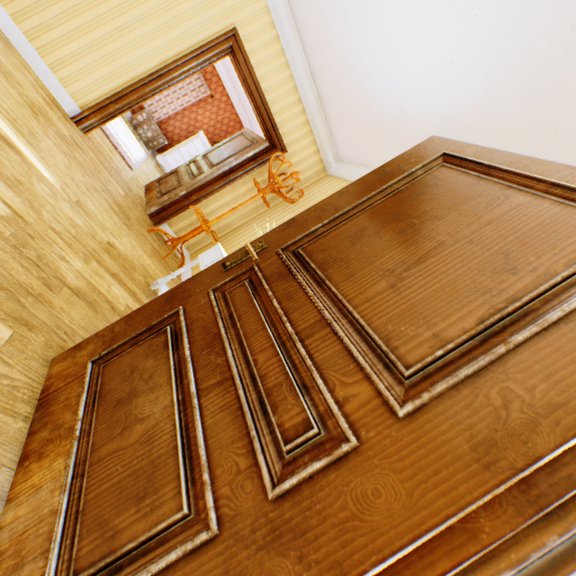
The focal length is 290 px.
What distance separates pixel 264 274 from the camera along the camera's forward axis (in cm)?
125

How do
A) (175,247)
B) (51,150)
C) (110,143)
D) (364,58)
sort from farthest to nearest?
(110,143)
(175,247)
(364,58)
(51,150)

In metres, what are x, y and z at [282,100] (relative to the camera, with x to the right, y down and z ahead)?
(-0.09, -2.85, 4.37)

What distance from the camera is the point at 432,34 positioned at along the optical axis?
2258 mm

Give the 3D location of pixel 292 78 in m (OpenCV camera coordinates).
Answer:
(0.07, -3.11, 4.28)

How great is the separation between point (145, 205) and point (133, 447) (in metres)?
4.64

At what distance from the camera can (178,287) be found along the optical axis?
1.44 metres

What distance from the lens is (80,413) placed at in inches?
42.6

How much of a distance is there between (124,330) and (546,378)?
152 cm

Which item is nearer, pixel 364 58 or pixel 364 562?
pixel 364 562

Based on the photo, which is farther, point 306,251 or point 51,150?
point 51,150

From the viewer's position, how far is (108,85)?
3682 mm

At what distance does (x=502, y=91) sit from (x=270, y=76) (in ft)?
10.7

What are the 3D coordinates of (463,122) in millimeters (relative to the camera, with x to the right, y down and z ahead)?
(1481, -1390, 2424)

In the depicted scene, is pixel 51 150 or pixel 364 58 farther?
pixel 364 58

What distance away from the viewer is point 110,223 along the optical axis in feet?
9.85

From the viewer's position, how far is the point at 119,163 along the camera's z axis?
15.4 ft

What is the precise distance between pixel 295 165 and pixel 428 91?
8.49ft

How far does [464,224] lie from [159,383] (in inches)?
48.2

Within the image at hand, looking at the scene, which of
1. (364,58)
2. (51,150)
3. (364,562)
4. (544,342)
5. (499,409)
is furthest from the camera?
(364,58)

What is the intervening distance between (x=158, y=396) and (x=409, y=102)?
10.9ft

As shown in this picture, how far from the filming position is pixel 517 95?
1950 mm

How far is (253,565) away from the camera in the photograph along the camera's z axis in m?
0.61
